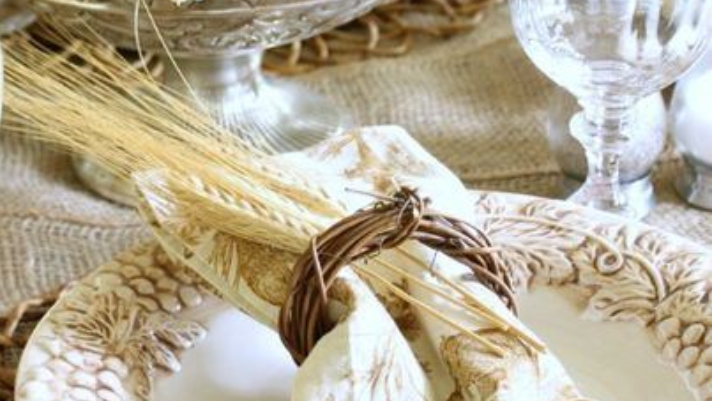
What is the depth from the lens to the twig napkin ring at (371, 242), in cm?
62.1
